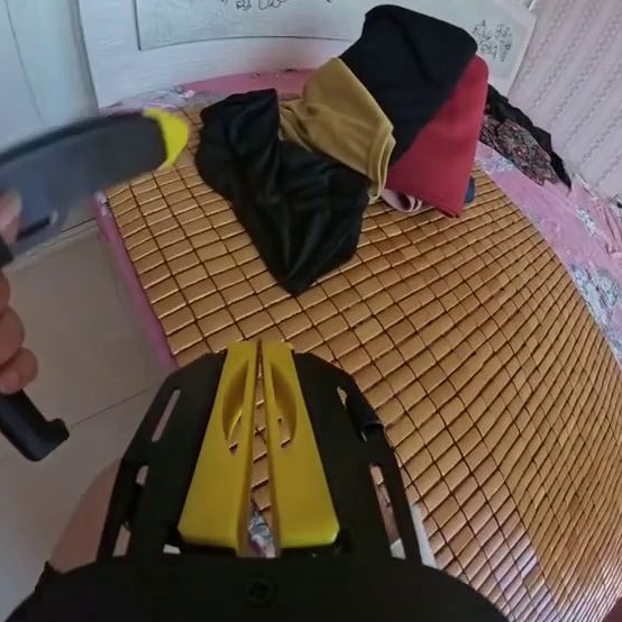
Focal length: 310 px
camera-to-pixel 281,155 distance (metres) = 0.548
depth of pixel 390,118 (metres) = 0.510
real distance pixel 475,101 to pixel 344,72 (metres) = 0.291
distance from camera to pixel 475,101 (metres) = 0.560
